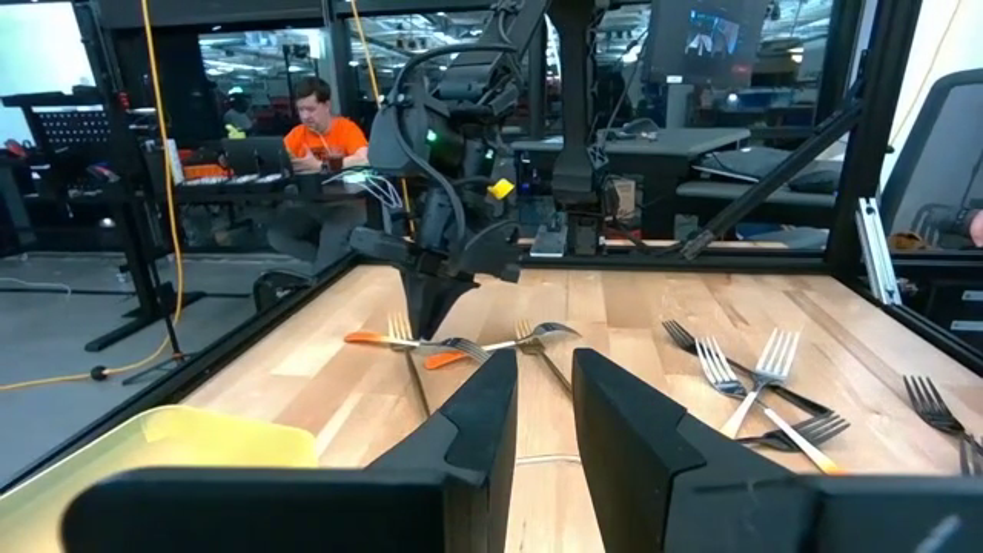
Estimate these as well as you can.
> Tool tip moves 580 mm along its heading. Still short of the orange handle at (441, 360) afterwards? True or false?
False.
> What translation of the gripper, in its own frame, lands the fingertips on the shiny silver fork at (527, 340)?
Right by 22 mm, then down by 181 mm, then forward by 375 mm.
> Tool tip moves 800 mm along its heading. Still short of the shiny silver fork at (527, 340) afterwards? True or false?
False.
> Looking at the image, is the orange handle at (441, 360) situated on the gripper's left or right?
left
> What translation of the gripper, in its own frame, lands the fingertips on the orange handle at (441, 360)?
Left by 65 mm, then down by 186 mm, then forward by 341 mm.
